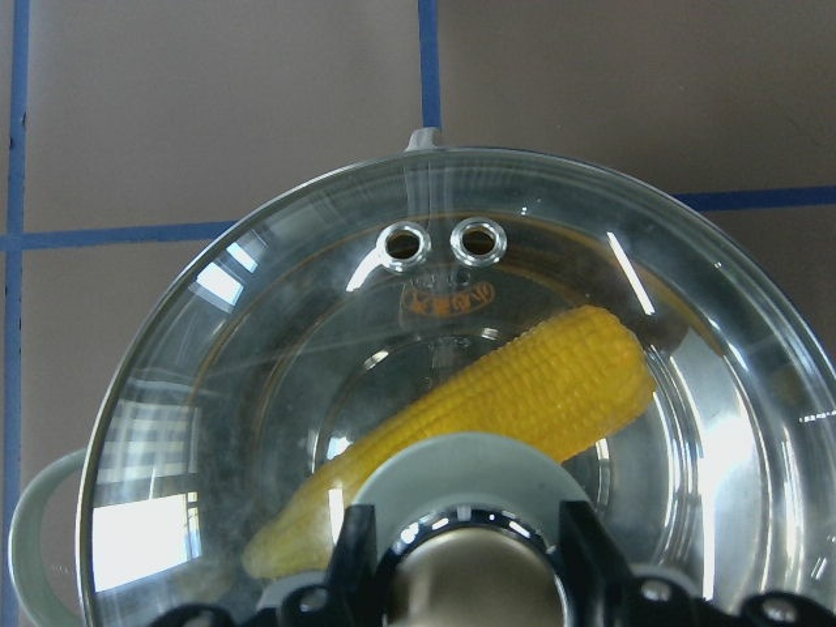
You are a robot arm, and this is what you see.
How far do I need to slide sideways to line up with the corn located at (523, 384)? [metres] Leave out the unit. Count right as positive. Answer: +0.03
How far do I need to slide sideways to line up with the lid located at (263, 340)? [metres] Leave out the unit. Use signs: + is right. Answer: -0.07
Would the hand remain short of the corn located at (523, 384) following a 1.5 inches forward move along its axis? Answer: Yes.
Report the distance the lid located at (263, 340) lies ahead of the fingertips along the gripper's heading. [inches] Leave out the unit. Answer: 3
